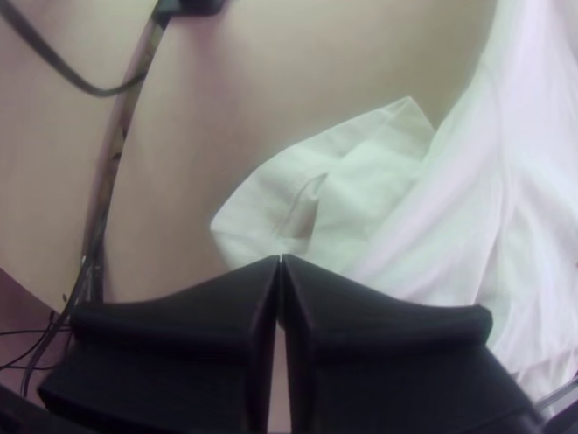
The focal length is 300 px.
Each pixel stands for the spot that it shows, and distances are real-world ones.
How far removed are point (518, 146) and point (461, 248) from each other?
71 millimetres

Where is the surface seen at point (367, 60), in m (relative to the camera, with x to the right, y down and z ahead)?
(0.048, -0.092, 0.158)

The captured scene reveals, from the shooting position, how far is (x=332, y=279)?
7.4 cm

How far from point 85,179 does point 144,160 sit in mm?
52

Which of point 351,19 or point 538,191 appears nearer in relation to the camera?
point 538,191

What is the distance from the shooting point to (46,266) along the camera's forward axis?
0.569 feet

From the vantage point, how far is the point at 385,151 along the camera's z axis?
0.471ft

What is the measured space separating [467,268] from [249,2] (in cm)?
20.8

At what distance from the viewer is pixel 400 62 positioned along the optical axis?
0.515 feet

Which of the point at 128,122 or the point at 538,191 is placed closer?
the point at 538,191

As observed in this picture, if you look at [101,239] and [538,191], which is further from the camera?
[101,239]

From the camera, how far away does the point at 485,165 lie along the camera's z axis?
0.127m

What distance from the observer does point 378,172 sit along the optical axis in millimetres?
139

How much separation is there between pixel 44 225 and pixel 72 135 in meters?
0.073

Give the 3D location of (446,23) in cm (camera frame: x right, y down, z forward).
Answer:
(11.1, -13.0, 15.4)

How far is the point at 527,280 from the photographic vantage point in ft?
0.434

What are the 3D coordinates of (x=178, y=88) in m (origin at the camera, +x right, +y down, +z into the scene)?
(-0.069, -0.078, 0.165)

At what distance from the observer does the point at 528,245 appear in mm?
131

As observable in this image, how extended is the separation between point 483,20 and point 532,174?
12.4cm

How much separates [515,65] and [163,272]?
0.251 m

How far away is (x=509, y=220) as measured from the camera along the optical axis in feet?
0.428
